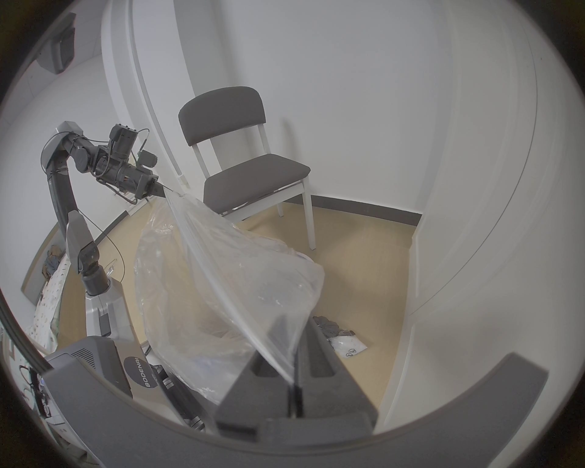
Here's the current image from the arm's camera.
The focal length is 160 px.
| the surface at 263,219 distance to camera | 1091 mm |
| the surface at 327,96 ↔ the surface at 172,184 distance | 1433 mm |
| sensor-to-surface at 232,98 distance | 536 mm |
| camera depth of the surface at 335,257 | 771 mm |
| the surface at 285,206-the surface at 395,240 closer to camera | The surface at 395,240 |
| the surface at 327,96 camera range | 580 mm |
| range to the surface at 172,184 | 1197 mm |
